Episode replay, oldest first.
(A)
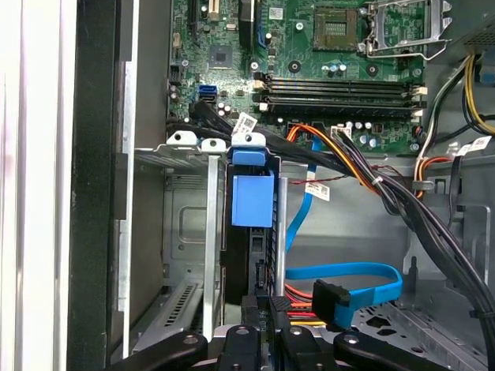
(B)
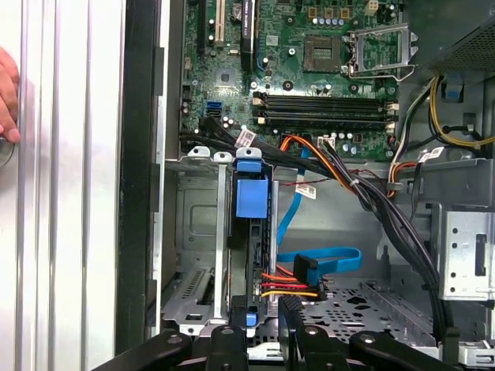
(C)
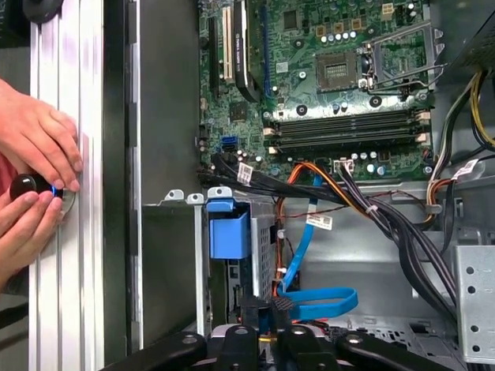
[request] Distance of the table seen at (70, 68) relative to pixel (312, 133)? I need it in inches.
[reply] Around 15.1 inches.
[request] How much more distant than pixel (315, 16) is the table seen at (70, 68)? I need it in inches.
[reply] Around 4.7 inches.
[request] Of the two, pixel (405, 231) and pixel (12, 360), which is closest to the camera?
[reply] Pixel (405, 231).
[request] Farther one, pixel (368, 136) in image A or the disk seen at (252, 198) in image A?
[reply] Pixel (368, 136) in image A.
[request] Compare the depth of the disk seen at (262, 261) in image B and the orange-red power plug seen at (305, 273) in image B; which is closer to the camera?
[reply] The orange-red power plug.
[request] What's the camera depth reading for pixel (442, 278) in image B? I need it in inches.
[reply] Around 8.5 inches.
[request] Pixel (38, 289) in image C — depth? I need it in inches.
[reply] Around 18.1 inches.
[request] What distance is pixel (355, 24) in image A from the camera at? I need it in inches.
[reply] Around 12.0 inches.
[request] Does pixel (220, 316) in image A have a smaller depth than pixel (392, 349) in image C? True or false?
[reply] False.
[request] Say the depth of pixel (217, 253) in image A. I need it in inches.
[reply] Around 6.6 inches.
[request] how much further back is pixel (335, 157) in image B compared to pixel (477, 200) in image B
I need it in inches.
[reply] Around 3.1 inches.
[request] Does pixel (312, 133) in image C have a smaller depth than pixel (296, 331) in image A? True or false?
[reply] False.
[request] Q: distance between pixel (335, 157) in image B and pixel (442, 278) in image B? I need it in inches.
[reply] Around 5.6 inches.
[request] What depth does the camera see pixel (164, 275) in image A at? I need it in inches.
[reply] Around 12.2 inches.
